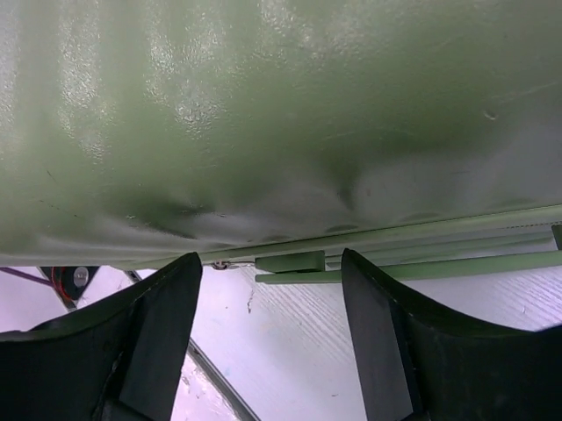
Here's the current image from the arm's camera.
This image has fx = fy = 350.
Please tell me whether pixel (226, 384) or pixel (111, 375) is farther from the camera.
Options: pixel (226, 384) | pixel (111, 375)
pixel (226, 384)
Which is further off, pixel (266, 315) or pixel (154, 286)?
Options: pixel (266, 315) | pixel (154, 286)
pixel (266, 315)
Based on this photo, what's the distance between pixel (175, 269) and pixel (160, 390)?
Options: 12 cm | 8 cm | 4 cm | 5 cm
4 cm
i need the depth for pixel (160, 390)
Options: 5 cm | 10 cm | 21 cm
10 cm
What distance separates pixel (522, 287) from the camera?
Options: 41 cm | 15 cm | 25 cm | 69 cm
25 cm
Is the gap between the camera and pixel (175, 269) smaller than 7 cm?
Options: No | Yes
No
